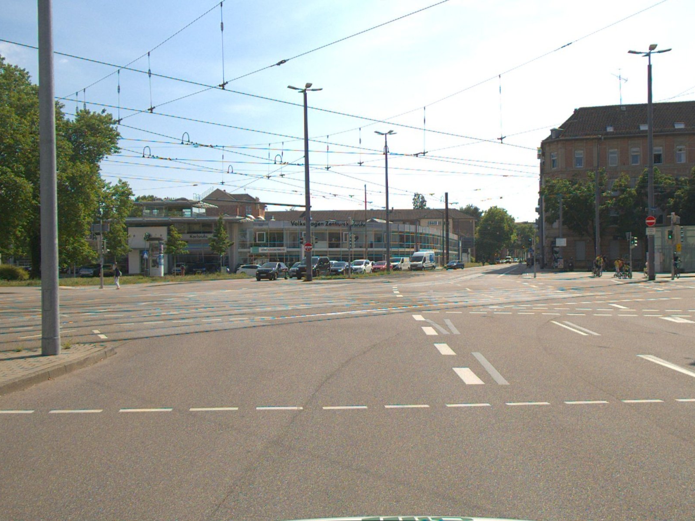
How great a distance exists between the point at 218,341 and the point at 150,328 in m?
3.35

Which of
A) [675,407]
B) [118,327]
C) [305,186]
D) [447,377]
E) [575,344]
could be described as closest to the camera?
[675,407]

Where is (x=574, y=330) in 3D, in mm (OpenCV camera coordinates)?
(5145, 1514, 15654)

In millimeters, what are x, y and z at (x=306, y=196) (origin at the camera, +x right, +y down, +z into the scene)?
(-3010, -4521, 52318)

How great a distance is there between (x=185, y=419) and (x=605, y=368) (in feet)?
20.9

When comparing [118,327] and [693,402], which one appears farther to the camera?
[118,327]

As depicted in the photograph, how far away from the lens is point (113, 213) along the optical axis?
72.9m

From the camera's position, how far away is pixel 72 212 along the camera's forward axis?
68.4 meters

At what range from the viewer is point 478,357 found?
11.5 metres

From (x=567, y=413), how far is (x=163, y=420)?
4.16 m

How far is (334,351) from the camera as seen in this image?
12.3 m

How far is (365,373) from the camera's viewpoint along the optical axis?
10.1 metres

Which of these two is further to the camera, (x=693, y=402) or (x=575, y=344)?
(x=575, y=344)

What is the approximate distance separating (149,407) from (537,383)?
4.94 meters

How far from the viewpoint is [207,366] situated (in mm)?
10639

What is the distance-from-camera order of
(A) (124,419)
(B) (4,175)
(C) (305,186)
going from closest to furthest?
(A) (124,419), (C) (305,186), (B) (4,175)

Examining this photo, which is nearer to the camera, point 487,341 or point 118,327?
point 487,341

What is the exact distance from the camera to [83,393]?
839 cm

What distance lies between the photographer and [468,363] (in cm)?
1098

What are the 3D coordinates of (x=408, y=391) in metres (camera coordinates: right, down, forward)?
(0.76, 1.56, 8.70)

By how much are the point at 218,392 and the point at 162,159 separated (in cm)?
2012

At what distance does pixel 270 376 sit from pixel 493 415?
11.8 feet

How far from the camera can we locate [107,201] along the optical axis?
242 ft
